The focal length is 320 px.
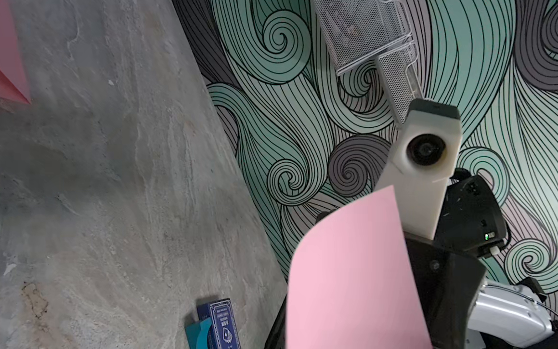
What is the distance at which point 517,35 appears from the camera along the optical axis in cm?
66.2

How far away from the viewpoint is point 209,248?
52.2 centimetres

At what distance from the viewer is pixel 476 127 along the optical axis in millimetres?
698

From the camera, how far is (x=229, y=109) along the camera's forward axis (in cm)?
82.0

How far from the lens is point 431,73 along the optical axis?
0.71 meters

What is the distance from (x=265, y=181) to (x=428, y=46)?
458 millimetres

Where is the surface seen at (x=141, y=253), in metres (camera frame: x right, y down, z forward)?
(-0.166, 0.090, 0.386)

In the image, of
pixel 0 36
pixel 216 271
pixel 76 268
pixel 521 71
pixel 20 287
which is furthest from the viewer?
pixel 521 71

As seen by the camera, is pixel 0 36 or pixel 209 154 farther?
pixel 209 154

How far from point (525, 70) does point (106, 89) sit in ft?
2.51

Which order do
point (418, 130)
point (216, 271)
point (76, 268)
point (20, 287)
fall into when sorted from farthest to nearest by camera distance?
1. point (216, 271)
2. point (76, 268)
3. point (20, 287)
4. point (418, 130)

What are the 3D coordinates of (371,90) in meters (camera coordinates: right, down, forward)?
(0.207, -0.171, 0.740)

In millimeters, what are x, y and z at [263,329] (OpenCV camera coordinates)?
(-29, 274, 586)

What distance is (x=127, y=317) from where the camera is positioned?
33.3cm

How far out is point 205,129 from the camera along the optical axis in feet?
2.21

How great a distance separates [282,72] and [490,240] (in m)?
0.60

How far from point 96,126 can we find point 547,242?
0.89 meters

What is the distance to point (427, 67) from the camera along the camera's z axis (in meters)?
0.71

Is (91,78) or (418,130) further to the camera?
(91,78)

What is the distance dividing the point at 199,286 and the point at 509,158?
0.68 metres

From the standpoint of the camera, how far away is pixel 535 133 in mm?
675

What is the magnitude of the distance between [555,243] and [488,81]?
0.37 m

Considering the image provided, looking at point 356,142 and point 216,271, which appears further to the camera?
point 356,142
